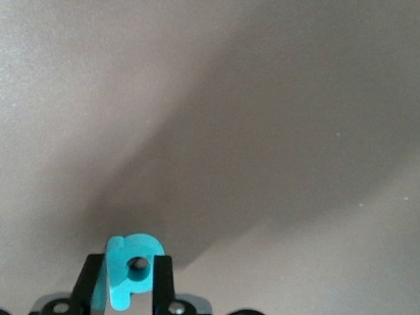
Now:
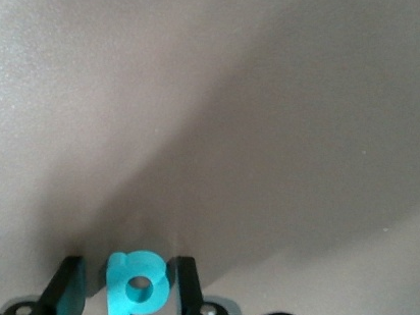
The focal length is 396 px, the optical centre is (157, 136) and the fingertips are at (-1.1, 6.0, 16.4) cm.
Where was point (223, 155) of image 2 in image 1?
[208, 142]
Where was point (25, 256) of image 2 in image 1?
[30, 243]
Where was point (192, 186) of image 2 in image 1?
[180, 171]
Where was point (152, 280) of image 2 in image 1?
[149, 260]
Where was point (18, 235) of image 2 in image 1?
[23, 225]
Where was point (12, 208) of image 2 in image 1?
[16, 199]
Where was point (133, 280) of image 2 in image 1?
[131, 261]
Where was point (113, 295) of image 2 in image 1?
[113, 276]
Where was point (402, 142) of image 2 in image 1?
[371, 123]
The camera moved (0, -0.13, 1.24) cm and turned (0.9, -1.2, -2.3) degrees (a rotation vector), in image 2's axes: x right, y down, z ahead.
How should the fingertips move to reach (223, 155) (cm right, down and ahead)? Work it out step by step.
Same point in image 1: (208, 142)
Lens distortion: small
Without the rotation = (208, 142) rotated by (-0.9, 1.2, 2.3) degrees = (216, 150)
Shift in x = 216 − 223 = -7 px, too small to triangulate
Depth by eye ≈ 14.7 cm
Right of the camera = (x − centre x) × depth ÷ focal length = (223 − 157) × 14.7 ÷ 396 = 2.4 cm
Down from the camera = (y − centre y) × depth ÷ focal length = (155 − 136) × 14.7 ÷ 396 = 0.7 cm
From the fingertips = (right, down, depth) − fingertips = (2.4, 0.7, 14.7) − (-1.1, 6.0, 16.4) = (3.5, -5.3, -1.7) cm
Between the fingers? no
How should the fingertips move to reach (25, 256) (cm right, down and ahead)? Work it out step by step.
Same point in image 1: (30, 243)
Lens distortion: small
Without the rotation = (30, 243) rotated by (-0.9, 1.2, 2.3) degrees = (34, 244)
Shift in y = 244 − 256 = -12 px
Pixels from centre = 244 − 136 = 108 px
Depth = (focal length × move down − pixels from centre × move ahead) ÷ shift = (396 × (-0.13) − 108 × 1.24) ÷ (-12) = (-51.48 − 133.92) ÷ (-12) = -185.4 ÷ (-12) = 15.5 cm
Right of the camera = (x − centre x) × depth ÷ focal length = (25 − 157) × 15.5 ÷ 396 = -5.2 cm
Down from the camera = (y − centre y) × depth ÷ focal length = (256 − 136) × 15.5 ÷ 396 = 4.7 cm
From the fingertips = (right, down, depth) − fingertips = (-5.2, 4.7, 15.5) − (-1.1, 6.0, 16.4) = (-4.1, -1.3, -0.9) cm
Between the fingers? maybe
